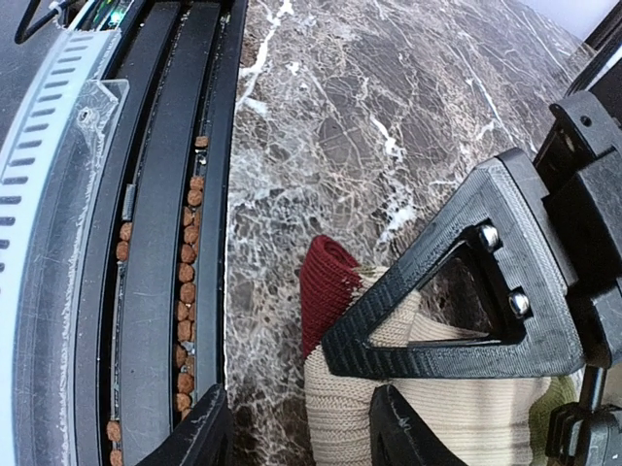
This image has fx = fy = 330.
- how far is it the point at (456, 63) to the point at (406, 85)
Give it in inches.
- 3.0 inches
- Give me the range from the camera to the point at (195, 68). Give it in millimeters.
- 167 millimeters
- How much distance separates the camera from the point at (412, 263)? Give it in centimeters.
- 9.8 centimeters
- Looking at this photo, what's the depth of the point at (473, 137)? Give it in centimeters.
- 19.4 centimeters
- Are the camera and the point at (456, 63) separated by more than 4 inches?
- yes
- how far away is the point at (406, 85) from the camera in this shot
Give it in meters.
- 0.198 meters
